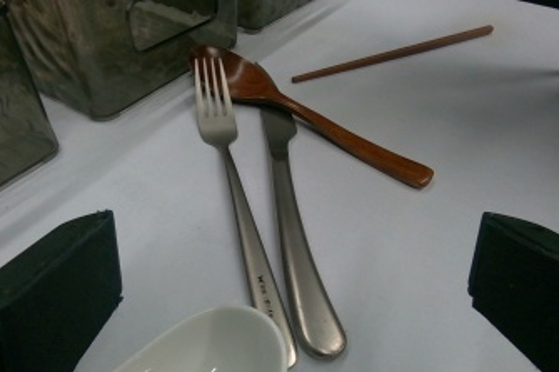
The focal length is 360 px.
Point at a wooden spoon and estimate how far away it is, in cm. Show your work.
Location: (252, 87)
Edge pixels: (190, 54), (432, 175)
Size in the image = √((432 - 190)² + (175 - 54)²) = 271 px
True size ≈ 17.9 cm
Depth = focal length · true size / size in the image = 360 · 17.9 / 271 = 23.8 cm
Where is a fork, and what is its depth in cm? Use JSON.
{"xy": [216, 124], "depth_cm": 22.8}
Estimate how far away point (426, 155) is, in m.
0.231
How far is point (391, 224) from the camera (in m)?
0.189
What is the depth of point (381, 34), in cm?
35.4
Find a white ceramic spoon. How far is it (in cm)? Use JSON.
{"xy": [216, 359], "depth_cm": 12.6}
